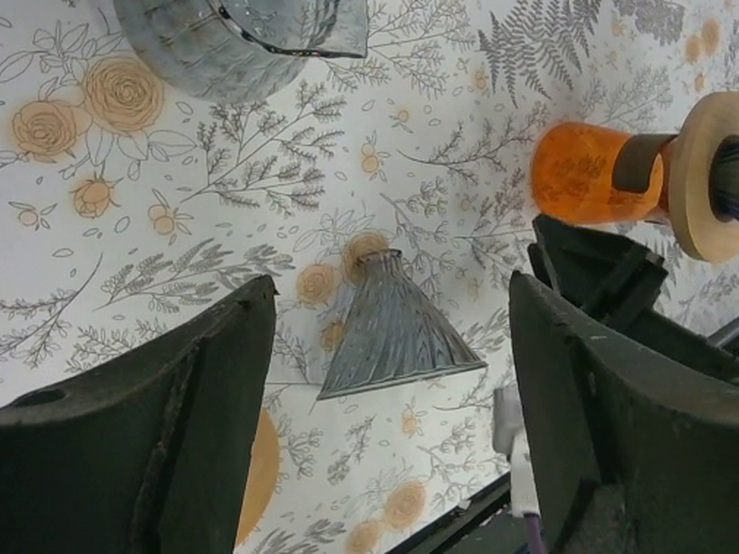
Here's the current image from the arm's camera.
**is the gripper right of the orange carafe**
no

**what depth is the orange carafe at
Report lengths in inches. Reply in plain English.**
18.3 inches from the camera.

